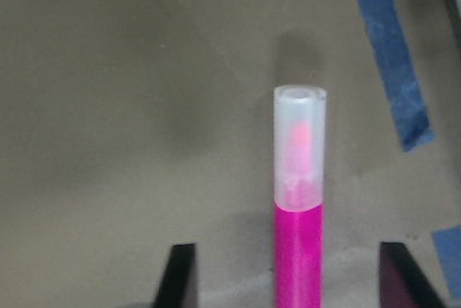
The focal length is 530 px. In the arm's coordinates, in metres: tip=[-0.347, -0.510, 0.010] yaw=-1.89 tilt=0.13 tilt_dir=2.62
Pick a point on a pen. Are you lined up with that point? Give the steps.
Pen: at (300, 105)
Going straight down, the gripper lands at: (285, 251)
Error right in the image: about 0.005 m
Error up in the image: about 0.049 m
Image right, in the arm's axes = (cos(yaw), sin(yaw)) = (cos(-1.89), sin(-1.89)) = (-0.314, -0.949)
Image up, in the arm's axes = (-sin(yaw), cos(yaw)) = (0.949, -0.314)
Move = error right * image right + error up * image up = 0.005 * (-0.314, -0.949) + 0.049 * (0.949, -0.314) = (0.045, -0.020) m
Goal = tip + move = (-0.347, -0.510) + (0.045, -0.020) = (-0.302, -0.530) m
Distance to move = sqrt(0.045^2 + (-0.020)^2) = 0.049 m
Lined up (within 0.02 m)? 0.049 >= 0.02, so no
